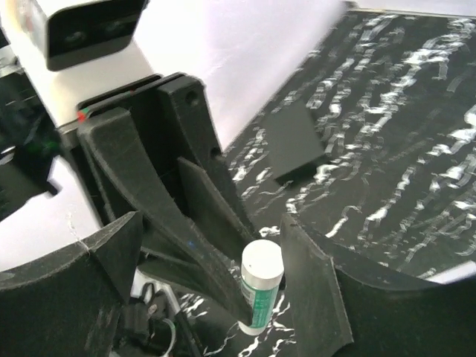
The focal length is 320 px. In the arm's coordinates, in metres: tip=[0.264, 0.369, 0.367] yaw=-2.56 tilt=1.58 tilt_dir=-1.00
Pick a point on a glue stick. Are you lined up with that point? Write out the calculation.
Glue stick: at (261, 262)
Spot straight below the gripper: (249, 247)
Gap right in the image: about 0.014 m
Gap up in the image: about -0.017 m
Image right, in the arm's axes = (cos(yaw), sin(yaw)) = (cos(-2.56), sin(-2.56)) = (-0.836, -0.549)
Image up, in the arm's axes = (-sin(yaw), cos(yaw)) = (0.549, -0.836)
Move = gap right * image right + gap up * image up = 0.014 * (-0.836, -0.549) + (-0.017) * (0.549, -0.836) = (-0.021, 0.007) m
Goal = tip + move = (0.264, 0.369) + (-0.021, 0.007) = (0.243, 0.376) m
Length of the move = sqrt((-0.021)^2 + 0.007^2) = 0.022 m
Lined up (within 0.02 m)? 0.022 >= 0.02, so no
